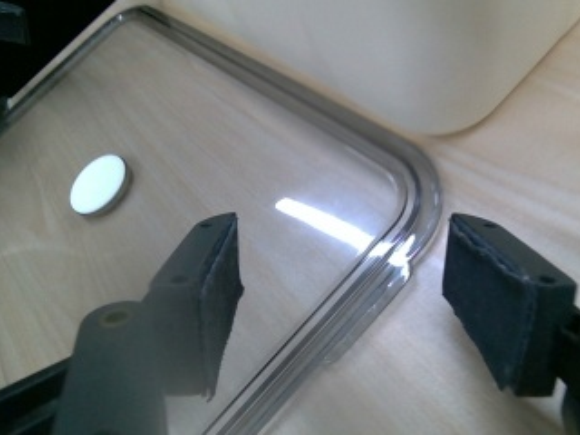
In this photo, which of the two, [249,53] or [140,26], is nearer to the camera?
[249,53]

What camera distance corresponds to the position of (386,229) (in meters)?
0.14

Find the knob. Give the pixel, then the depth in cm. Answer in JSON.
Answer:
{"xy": [98, 183], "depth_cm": 21.1}

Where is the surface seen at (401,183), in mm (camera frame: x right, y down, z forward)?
(41, -12, 142)

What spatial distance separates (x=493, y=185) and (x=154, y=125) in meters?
0.18

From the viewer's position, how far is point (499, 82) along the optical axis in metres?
0.13

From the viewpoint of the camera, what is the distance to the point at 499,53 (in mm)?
115

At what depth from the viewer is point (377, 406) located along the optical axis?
0.376 ft

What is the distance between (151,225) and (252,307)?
0.238 ft

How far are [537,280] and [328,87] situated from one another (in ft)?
0.43

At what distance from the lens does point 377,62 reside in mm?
123

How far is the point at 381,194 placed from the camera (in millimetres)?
144

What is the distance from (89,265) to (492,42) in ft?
0.62

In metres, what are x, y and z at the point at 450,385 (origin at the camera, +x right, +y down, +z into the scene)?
(0.046, 0.048, 0.109)

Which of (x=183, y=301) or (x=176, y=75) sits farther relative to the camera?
(x=176, y=75)

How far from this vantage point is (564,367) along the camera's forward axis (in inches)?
2.49

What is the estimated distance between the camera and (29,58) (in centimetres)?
34.6

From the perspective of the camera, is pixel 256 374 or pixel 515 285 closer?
pixel 515 285
